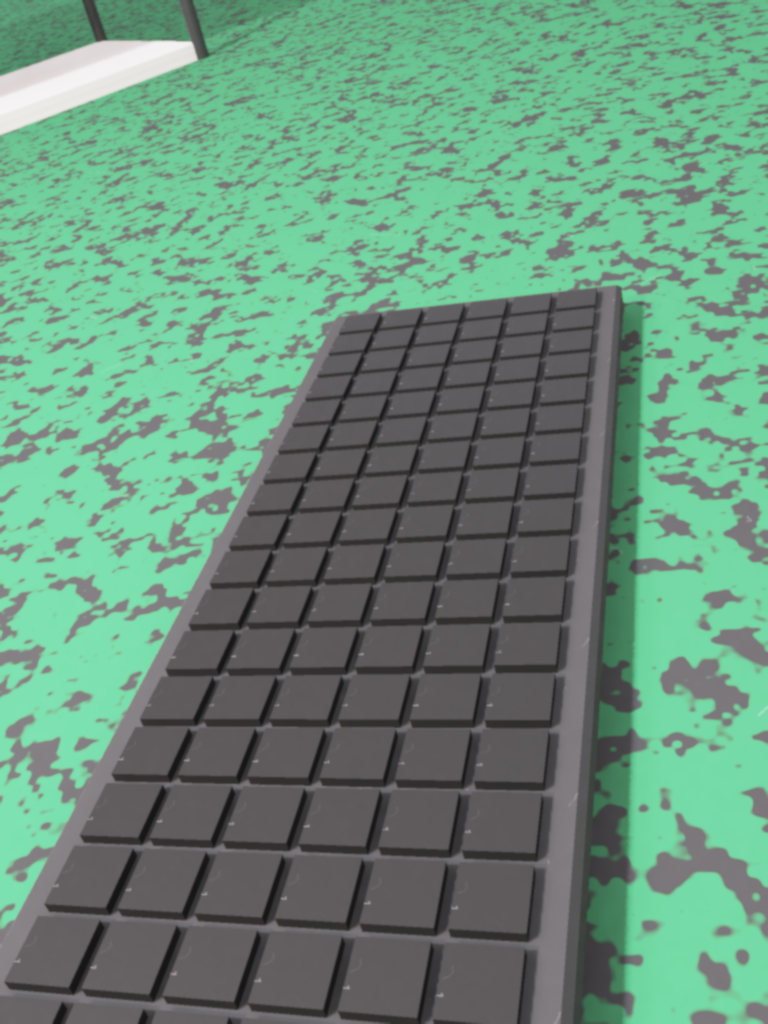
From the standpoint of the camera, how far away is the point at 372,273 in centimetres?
55.8

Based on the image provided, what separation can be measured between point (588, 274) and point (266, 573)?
24.9 centimetres

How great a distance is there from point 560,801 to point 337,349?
0.258m

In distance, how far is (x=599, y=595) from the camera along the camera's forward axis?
0.294 meters

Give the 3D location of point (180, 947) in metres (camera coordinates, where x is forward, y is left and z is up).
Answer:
(0.228, 0.044, -0.094)

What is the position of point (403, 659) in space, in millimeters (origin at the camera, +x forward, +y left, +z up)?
(283, -5, -39)

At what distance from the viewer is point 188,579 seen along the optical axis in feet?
1.199

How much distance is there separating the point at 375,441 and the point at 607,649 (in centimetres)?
13.0

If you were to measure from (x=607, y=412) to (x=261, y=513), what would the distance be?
12.5 centimetres

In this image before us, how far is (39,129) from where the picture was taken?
1.068m

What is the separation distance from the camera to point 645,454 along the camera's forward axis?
1.205 feet

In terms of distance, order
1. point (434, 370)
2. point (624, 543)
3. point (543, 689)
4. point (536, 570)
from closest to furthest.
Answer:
point (543, 689), point (536, 570), point (624, 543), point (434, 370)

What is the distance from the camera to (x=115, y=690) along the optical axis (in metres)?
0.325

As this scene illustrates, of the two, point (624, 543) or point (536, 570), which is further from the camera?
point (624, 543)

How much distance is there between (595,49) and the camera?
84.4 centimetres

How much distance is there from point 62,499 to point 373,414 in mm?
135

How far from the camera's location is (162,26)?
147.5 cm

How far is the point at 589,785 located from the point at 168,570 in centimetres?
18.3

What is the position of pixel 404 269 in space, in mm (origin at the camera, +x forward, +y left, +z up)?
(553, -11, 127)

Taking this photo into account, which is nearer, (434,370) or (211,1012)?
(211,1012)

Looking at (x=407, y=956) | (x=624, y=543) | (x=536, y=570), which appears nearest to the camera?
(x=407, y=956)

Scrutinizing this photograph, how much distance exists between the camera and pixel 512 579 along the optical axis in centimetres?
30.1

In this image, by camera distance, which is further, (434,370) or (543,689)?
(434,370)
